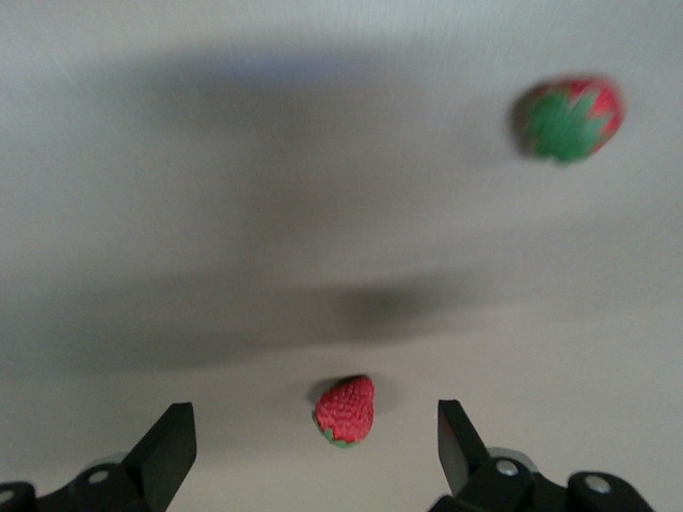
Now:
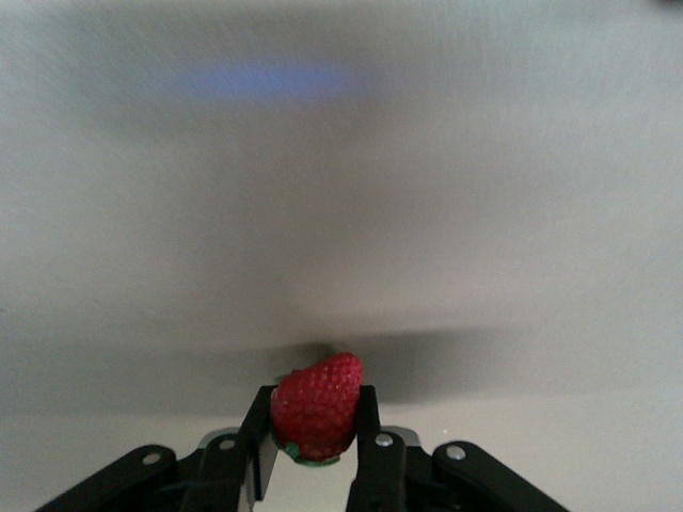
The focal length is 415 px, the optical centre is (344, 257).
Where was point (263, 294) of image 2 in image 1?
[307, 329]
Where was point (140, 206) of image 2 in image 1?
[232, 279]
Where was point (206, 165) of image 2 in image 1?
[273, 254]
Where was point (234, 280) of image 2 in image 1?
[289, 320]
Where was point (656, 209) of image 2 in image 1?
[549, 263]
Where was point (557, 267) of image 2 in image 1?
[494, 301]
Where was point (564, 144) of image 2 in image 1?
[485, 231]
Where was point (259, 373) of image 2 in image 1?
[305, 382]
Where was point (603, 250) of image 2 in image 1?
[521, 289]
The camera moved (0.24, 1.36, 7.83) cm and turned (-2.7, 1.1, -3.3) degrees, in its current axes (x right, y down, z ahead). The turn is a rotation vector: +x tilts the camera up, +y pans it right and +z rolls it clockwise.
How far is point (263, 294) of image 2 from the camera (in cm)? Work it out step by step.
Same point in image 1: (307, 329)
Lens distortion: small
With the camera's turn undone = (307, 329) rotated by (2.7, -1.1, 3.3) degrees = (296, 307)
Disparity in x = 296 - 263 = 33 px
Pixels from centre = 296 - 344 = -48 px
Depth = (focal length * move right - pixels from centre * move ahead) / disparity = (415 * 0.24 - (-48) * 7.83) / 33 = (99.6 - (-375.84)) / 33 = 475.44 / 33 = 14.4 cm
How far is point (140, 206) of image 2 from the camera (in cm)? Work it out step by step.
Same point in image 1: (232, 279)
Lens distortion: small
With the camera's turn undone = (232, 279) rotated by (2.7, -1.1, 3.3) degrees = (223, 253)
Disparity in x = 223 - 140 = 83 px
Pixels from centre = 223 - 344 = -121 px
Depth = (focal length * move right - pixels from centre * move ahead) / disparity = (415 * 0.24 - (-121) * 7.83) / 83 = (99.6 - (-947.43)) / 83 = 1047.03 / 83 = 12.6 cm
